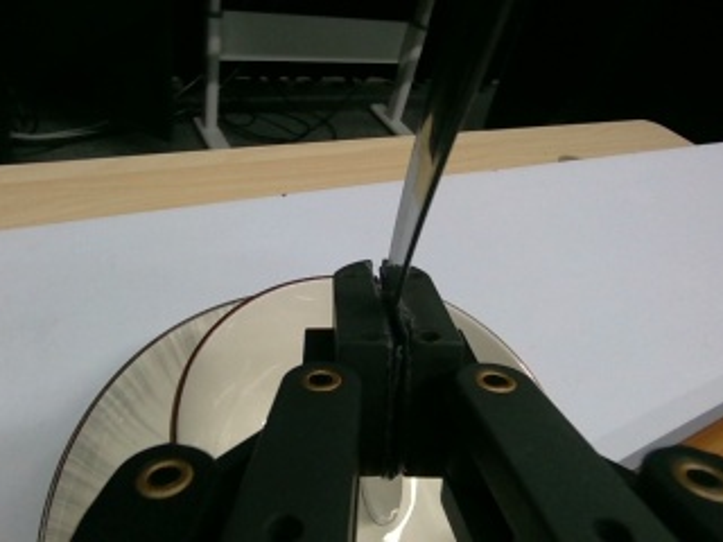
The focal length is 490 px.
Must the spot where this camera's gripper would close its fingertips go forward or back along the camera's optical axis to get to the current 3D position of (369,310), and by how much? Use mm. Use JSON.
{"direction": "back", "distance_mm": 21}

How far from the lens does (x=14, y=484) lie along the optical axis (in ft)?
0.545

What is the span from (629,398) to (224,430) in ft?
0.737

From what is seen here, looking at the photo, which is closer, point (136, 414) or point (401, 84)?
point (136, 414)

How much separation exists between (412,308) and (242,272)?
192 millimetres

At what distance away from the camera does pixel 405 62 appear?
1.767 metres

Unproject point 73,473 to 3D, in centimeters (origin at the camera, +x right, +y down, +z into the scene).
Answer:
(-9.0, 6.3, 14.6)

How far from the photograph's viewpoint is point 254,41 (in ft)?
4.913

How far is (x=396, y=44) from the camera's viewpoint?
1.749 m

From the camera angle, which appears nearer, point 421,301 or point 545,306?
point 421,301

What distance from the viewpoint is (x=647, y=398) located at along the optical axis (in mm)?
273

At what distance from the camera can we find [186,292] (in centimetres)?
24.8

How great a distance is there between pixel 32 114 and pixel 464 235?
1.344m

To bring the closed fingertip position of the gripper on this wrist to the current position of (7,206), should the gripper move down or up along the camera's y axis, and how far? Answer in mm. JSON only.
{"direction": "up", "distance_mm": 46}

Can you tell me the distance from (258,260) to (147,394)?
0.376ft

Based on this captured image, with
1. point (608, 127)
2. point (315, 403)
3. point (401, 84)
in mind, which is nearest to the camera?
point (315, 403)

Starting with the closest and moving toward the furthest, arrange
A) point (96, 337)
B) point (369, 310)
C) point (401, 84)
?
point (369, 310)
point (96, 337)
point (401, 84)

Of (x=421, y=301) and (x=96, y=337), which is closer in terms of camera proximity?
(x=421, y=301)

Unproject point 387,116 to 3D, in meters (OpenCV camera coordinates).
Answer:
(0.097, -0.599, 1.899)

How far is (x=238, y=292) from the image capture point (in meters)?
0.257

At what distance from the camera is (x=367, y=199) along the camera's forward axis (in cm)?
34.7

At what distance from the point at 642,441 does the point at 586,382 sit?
0.121 ft

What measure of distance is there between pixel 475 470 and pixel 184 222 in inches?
10.06

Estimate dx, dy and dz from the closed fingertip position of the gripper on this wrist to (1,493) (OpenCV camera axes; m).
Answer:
(-0.130, 0.072, 0.050)

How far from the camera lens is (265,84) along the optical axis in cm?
185.5

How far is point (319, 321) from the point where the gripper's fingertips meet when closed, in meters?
0.067

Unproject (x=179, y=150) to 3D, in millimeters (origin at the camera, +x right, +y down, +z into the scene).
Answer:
(-561, -372, 1469)
